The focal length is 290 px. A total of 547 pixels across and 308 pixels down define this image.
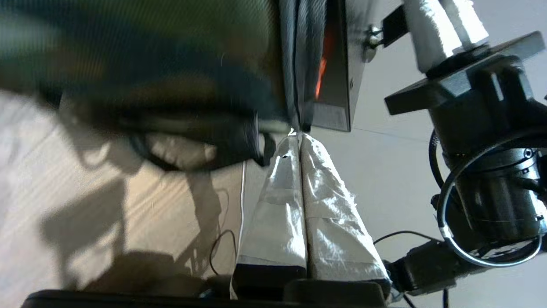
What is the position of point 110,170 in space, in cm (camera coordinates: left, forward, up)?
(23.1, 40.0, -2.3)

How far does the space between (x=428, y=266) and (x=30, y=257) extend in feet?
2.027

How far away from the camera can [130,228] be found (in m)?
0.458

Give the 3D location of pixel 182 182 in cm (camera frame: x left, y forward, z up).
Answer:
(19.1, 59.6, -6.0)

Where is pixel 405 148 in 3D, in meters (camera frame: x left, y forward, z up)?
(-0.399, 0.860, 0.015)

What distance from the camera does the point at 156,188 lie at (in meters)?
0.510

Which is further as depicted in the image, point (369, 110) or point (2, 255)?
point (369, 110)

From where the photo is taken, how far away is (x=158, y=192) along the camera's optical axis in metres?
0.518

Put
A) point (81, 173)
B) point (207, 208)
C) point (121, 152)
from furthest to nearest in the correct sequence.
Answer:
point (207, 208), point (121, 152), point (81, 173)

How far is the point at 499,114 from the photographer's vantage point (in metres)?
0.228

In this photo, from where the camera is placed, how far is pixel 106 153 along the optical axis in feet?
1.269

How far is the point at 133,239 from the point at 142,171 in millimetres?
115

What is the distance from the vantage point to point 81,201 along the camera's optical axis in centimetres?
35.9

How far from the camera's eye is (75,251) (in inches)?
14.14

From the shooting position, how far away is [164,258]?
57.6cm

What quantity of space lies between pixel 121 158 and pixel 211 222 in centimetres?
40.4

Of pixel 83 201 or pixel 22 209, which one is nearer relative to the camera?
pixel 22 209

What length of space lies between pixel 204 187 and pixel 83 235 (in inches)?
13.68

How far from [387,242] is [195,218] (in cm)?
61.3

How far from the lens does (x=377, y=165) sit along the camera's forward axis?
0.884 m

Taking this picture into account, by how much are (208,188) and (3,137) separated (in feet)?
1.582

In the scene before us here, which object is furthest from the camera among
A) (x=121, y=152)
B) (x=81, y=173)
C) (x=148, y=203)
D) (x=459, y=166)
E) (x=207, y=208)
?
(x=207, y=208)
